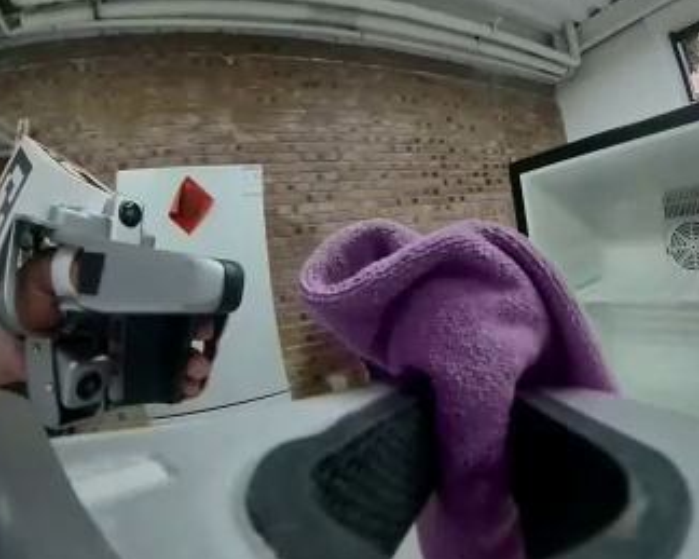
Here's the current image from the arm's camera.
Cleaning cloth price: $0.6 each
Is pixel column 365, row 59 at less than 0.8m from the camera? no
camera to pixel column 231, row 255 longer than camera to pixel column 285, row 316? no
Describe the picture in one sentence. A gripper holds a purple cloth near an open white fridge, while a hand holds another gripper-like device on the left, with a brick wall behind.
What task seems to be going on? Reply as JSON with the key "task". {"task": "wiping or cleaning an open fridge with a cloth"}
Pixel column 262, row 5 vs the cloth near column 454, row 324, which is nearer the lens? the cloth near column 454, row 324
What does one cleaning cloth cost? $0.6
